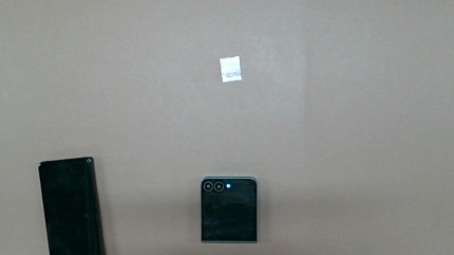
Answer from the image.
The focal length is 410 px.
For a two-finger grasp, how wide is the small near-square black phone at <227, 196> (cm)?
6.9cm

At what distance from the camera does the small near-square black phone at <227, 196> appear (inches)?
20.3in

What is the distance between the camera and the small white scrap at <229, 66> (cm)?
50.7cm

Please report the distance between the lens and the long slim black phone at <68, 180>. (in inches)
20.8in

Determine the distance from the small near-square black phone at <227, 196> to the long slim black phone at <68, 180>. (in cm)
20.6cm

